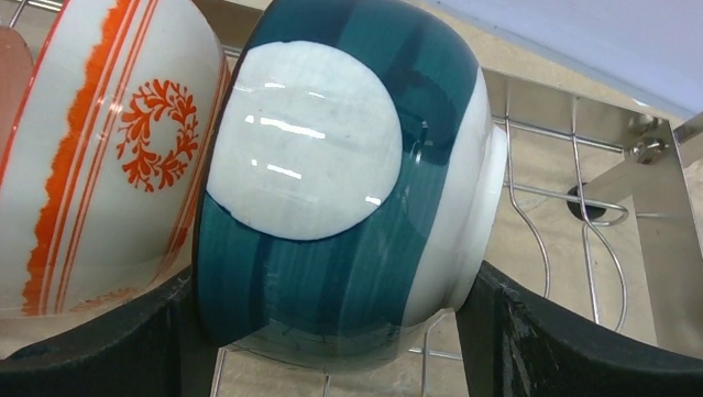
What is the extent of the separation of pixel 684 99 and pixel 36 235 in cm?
43.0

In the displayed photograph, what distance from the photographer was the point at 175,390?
0.325ft

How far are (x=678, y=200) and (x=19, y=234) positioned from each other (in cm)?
25.2

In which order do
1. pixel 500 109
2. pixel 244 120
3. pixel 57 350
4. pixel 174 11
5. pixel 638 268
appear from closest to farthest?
pixel 57 350 < pixel 244 120 < pixel 174 11 < pixel 500 109 < pixel 638 268

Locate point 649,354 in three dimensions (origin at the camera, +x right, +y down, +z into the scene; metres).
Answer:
(0.045, 0.023, 0.071)

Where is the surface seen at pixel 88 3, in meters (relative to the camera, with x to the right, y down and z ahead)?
(-0.057, -0.042, 0.103)

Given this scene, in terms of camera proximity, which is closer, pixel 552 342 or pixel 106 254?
pixel 552 342

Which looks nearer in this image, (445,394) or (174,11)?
(174,11)

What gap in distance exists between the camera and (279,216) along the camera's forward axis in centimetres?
9.4

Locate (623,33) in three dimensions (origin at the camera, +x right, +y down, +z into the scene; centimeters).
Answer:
(19.4, -11.8, 34.4)

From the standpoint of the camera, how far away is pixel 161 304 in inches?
3.83

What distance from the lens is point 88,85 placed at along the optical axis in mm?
100

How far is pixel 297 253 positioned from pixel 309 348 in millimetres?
24

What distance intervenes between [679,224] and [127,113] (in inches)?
9.06

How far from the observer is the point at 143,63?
10.8 cm

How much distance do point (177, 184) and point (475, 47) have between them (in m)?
0.266

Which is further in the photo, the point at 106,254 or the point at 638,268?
the point at 638,268

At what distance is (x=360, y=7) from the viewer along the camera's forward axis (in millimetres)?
106

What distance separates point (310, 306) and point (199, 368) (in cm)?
3.9

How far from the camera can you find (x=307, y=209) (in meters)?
0.094

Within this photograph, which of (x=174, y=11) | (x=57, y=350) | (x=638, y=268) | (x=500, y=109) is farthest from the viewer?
(x=638, y=268)

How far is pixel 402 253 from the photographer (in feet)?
0.313

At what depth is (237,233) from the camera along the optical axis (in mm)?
95
